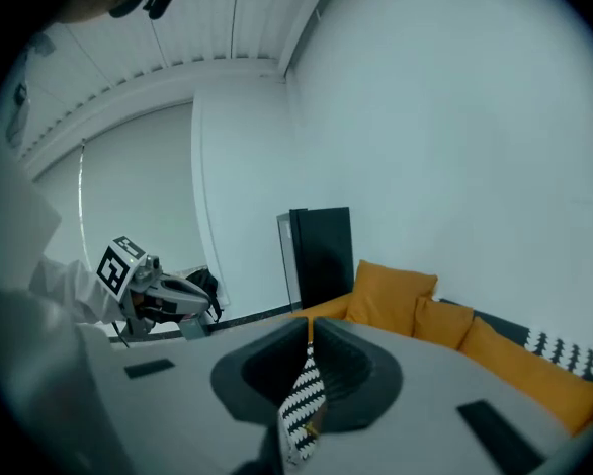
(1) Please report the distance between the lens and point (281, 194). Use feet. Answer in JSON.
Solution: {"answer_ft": 4.5}
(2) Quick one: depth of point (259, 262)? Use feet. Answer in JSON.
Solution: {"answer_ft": 4.5}
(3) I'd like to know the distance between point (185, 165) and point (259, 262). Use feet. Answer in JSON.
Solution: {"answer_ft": 3.7}
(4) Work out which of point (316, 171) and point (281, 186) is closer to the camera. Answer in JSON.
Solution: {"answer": "point (316, 171)"}
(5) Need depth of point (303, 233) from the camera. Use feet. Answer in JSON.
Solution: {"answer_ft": 2.7}
